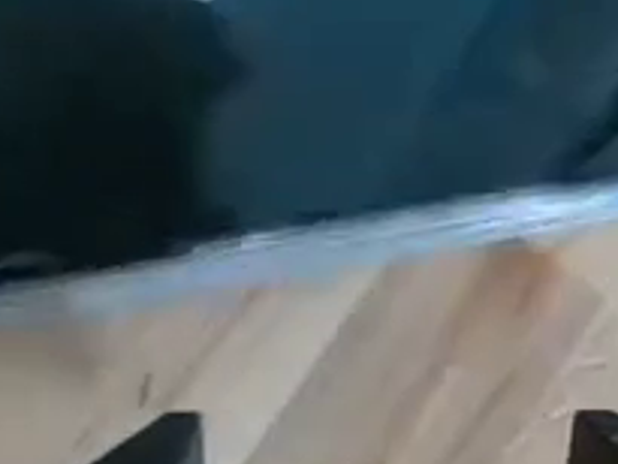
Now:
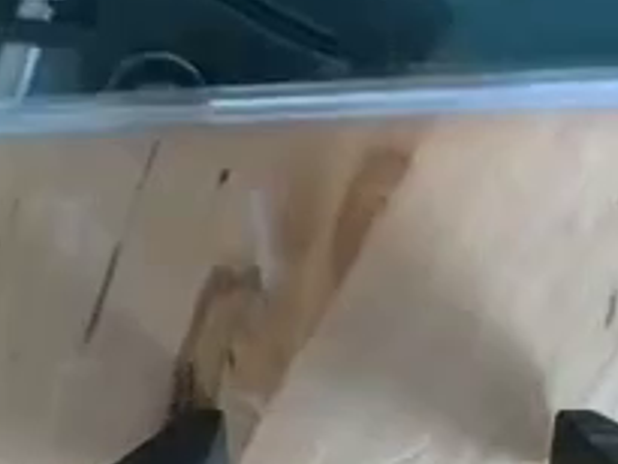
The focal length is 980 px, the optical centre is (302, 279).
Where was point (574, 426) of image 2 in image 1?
on the gripper
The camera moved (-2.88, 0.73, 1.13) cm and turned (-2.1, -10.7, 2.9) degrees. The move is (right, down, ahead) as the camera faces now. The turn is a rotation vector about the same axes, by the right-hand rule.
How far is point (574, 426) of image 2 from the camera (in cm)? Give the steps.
In image 1: it moves with the camera, so can't triangulate
Depth ≈ 9.9 cm
